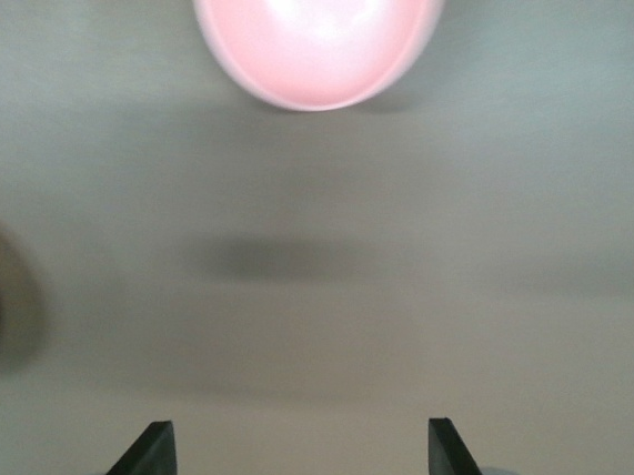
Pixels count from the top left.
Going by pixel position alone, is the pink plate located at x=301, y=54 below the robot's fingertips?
no
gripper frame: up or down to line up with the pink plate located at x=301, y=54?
up
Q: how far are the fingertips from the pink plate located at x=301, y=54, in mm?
243 mm
